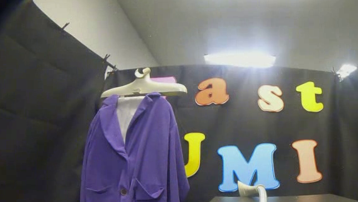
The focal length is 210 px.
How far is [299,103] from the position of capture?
1.157 metres

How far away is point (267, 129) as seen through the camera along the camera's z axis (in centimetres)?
113.9

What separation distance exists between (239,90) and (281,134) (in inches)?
17.82

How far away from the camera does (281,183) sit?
0.929m

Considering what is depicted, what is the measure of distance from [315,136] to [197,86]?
880mm

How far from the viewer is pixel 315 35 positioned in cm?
250.3

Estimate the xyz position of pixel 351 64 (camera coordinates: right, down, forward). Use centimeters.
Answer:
(283.7, -97.2, 269.9)

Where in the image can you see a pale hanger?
(143, 86)

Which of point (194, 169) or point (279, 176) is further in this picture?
point (194, 169)

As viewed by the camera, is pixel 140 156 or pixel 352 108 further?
pixel 352 108

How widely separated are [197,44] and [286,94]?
2.603 meters

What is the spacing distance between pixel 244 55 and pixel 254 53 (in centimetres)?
17.9

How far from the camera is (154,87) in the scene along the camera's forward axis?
2.733ft

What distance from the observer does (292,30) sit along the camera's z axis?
2618 mm

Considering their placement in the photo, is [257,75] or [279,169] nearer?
[279,169]

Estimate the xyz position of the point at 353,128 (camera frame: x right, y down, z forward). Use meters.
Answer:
(0.974, 0.128, 0.857)

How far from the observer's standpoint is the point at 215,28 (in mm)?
3085

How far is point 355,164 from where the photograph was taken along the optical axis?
0.742 metres
